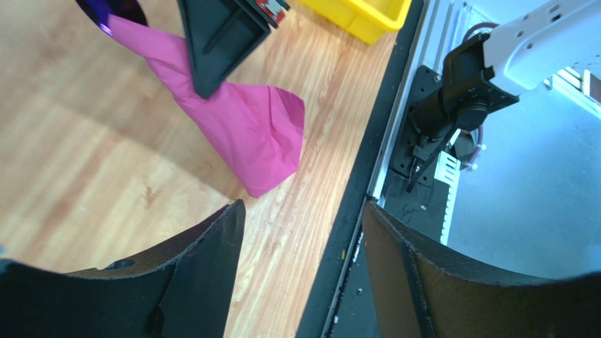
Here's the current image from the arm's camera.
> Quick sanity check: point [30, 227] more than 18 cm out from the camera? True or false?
True.
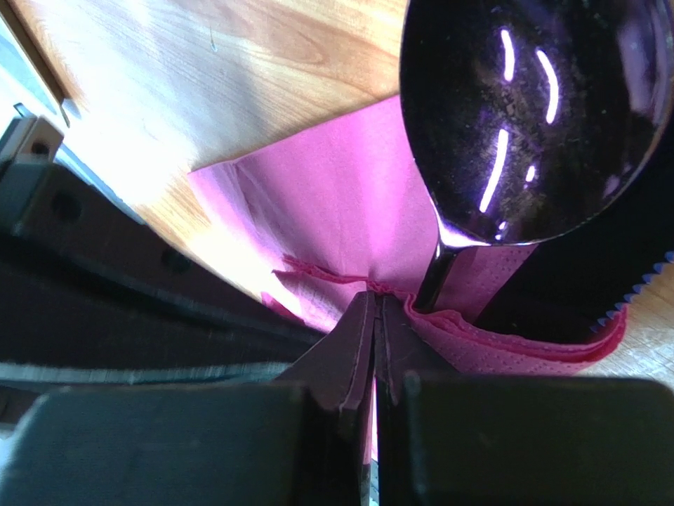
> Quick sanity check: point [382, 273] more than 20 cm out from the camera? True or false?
False.
